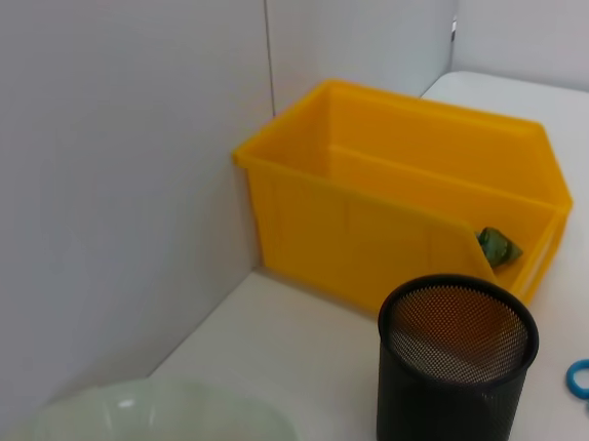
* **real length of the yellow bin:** 0.244 meters.
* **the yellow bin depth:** 0.434 meters.
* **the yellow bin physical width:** 0.173 meters.
